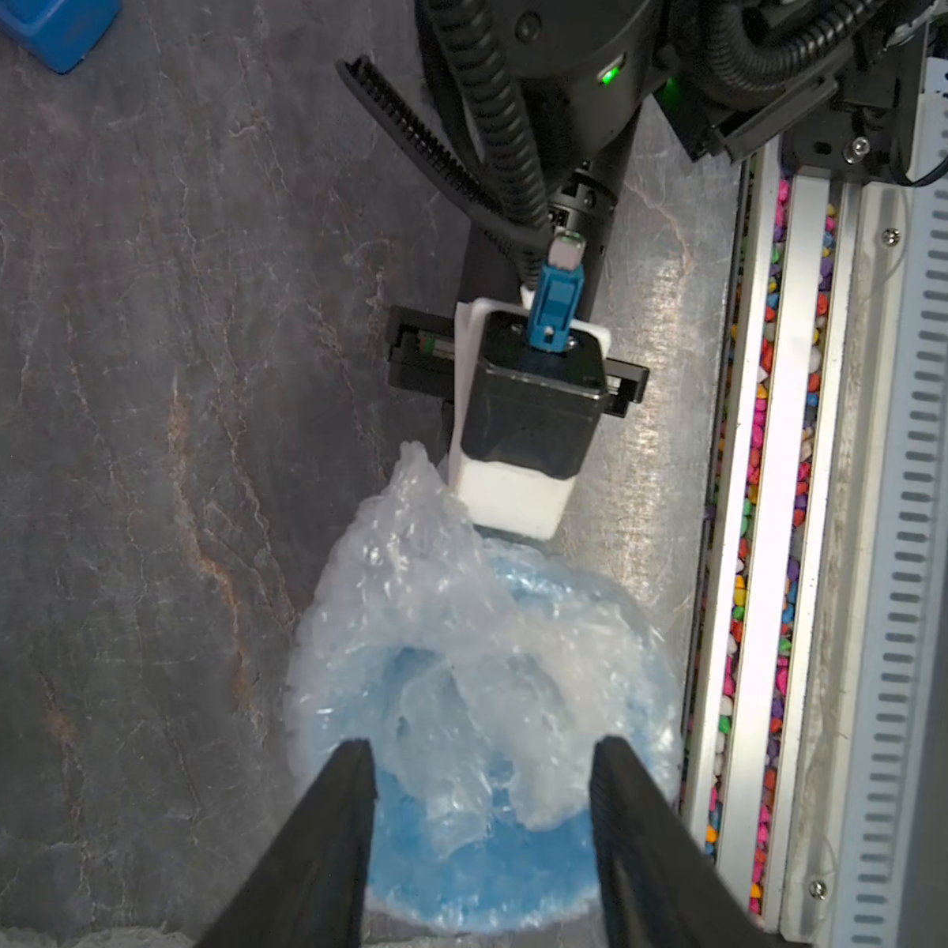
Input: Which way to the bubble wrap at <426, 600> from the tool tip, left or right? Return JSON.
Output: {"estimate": "left"}
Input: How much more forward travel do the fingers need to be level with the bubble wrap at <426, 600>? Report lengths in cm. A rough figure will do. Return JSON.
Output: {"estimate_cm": 3}
